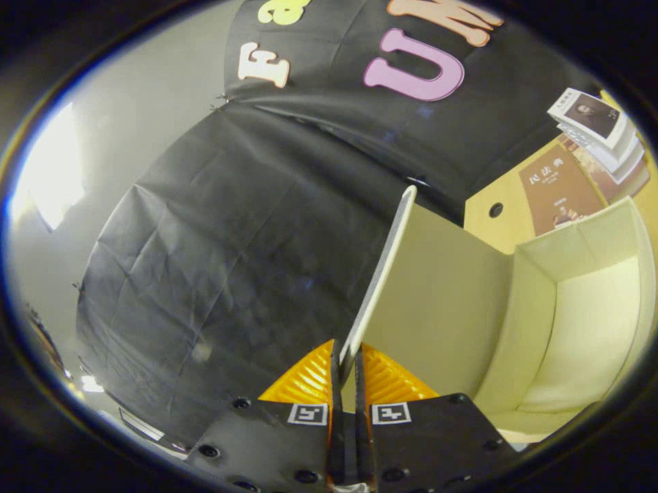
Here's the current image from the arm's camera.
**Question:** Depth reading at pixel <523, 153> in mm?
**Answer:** Depth: 496 mm.

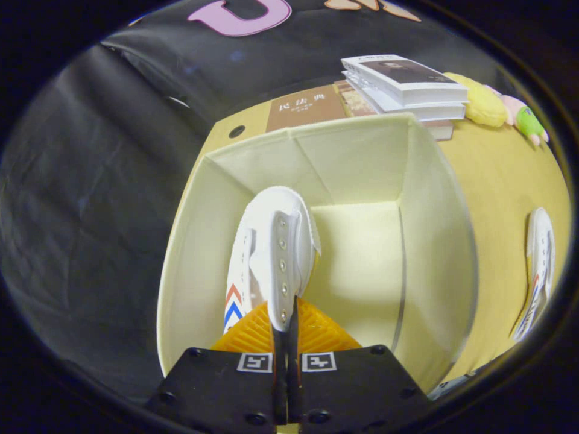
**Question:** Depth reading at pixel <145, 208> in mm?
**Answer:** Depth: 606 mm.

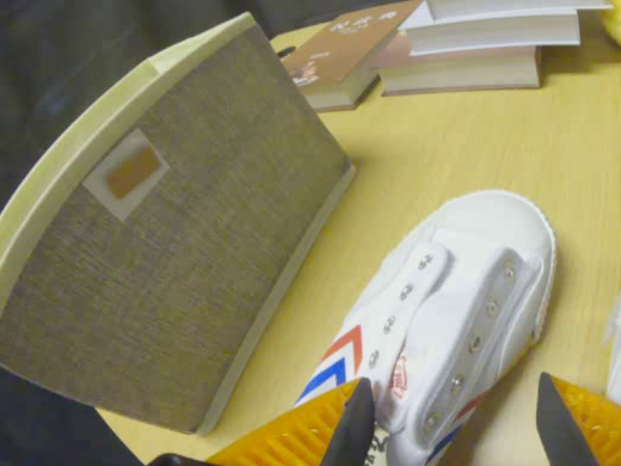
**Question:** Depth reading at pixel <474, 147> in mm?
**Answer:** Depth: 282 mm.

